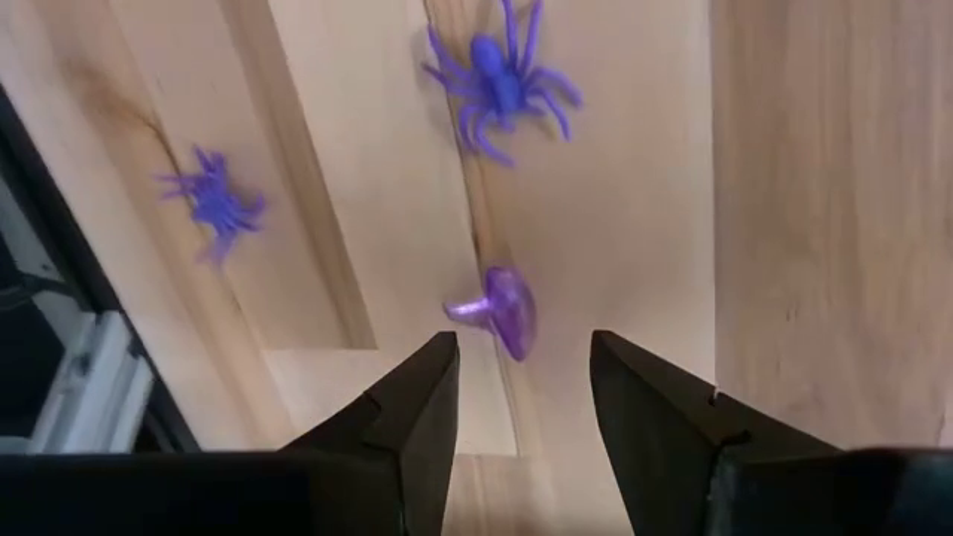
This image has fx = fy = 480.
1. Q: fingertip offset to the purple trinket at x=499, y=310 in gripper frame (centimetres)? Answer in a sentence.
The move is 0.7 centimetres to the left, 0.4 centimetres up and 1.2 centimetres forward.
